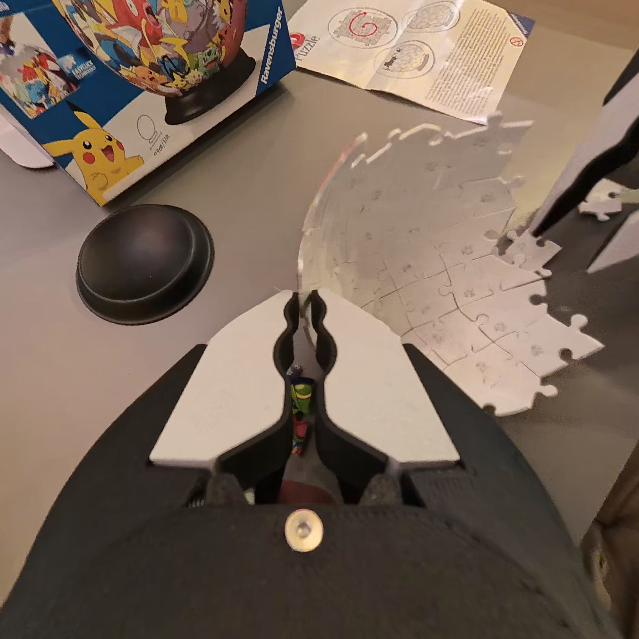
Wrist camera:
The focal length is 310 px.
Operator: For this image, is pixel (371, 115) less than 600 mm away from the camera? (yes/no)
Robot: yes
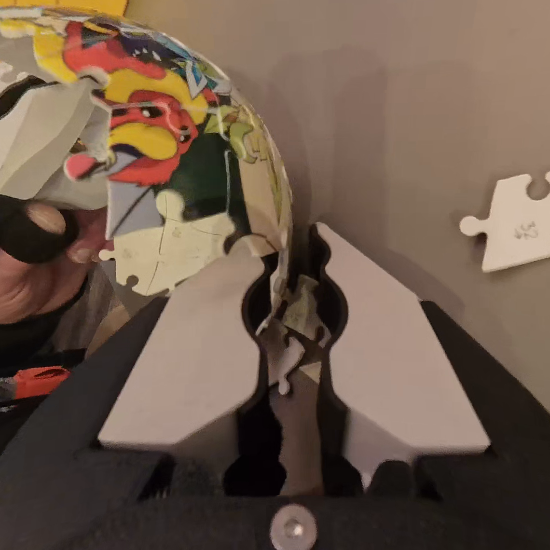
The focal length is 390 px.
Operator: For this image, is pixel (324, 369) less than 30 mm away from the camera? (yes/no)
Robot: no
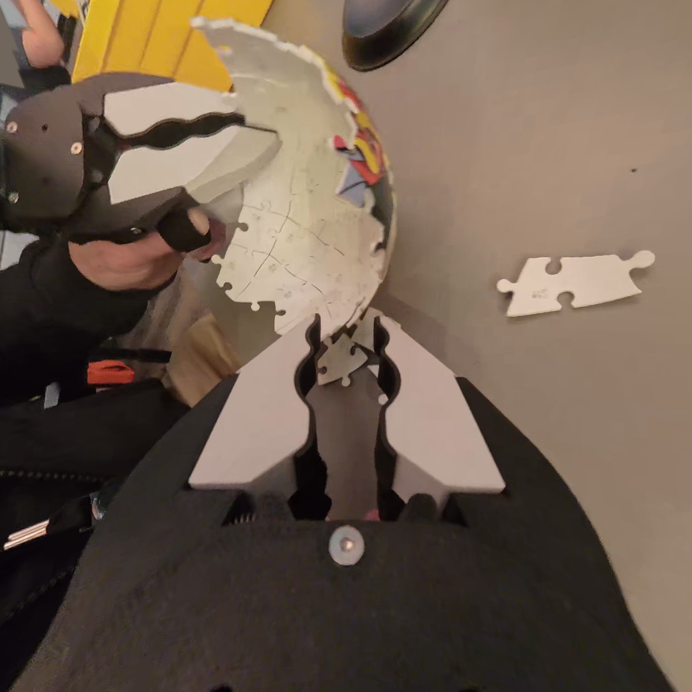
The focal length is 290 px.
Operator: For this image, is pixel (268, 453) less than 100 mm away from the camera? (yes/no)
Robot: yes
